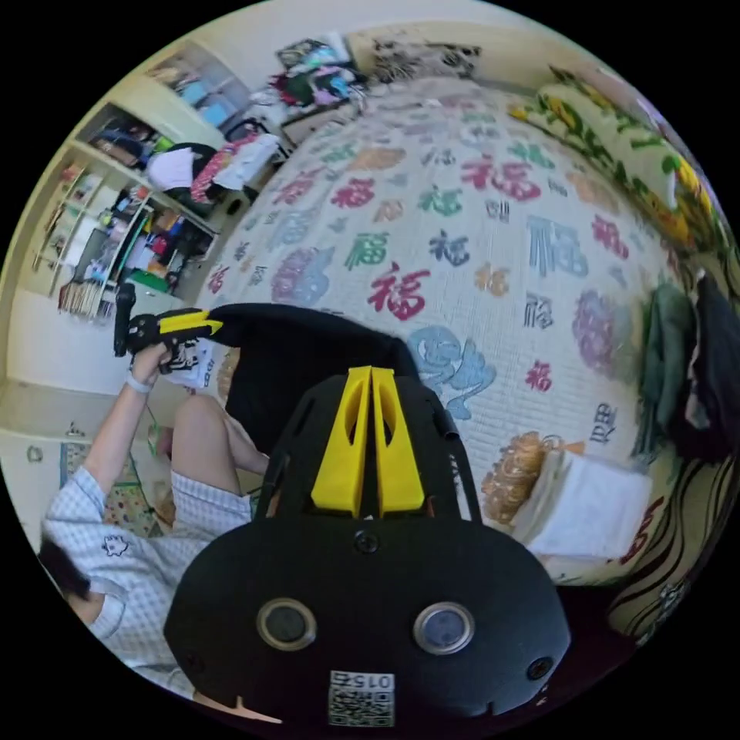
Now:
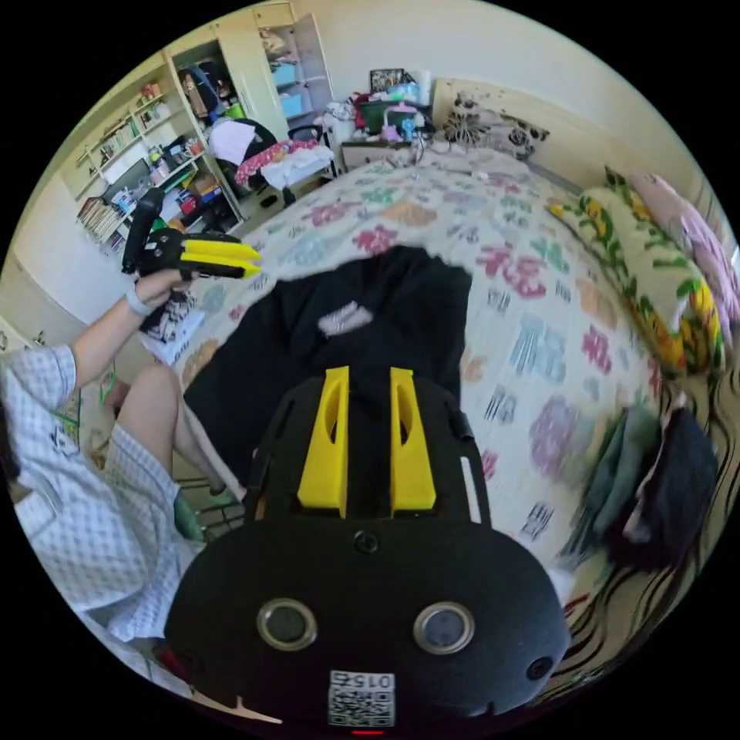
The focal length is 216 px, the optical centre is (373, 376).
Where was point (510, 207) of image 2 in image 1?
[473, 122]
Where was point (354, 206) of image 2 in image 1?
[320, 171]
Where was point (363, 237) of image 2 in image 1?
[341, 195]
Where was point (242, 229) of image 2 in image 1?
[219, 241]
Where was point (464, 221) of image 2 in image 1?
[434, 147]
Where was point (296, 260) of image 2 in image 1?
[284, 241]
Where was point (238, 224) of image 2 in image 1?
[214, 240]
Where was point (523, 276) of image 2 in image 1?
[512, 181]
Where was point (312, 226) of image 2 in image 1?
[286, 205]
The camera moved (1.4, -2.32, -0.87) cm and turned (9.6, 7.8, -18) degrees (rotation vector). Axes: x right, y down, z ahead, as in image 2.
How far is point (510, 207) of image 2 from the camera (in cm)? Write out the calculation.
In image 1: (473, 122)
Lens distortion: too large to triangulate
Depth by eye ≈ 51.9 cm
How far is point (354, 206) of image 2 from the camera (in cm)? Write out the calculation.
In image 1: (320, 171)
Lens distortion: too large to triangulate
Depth by eye ≈ 59.1 cm
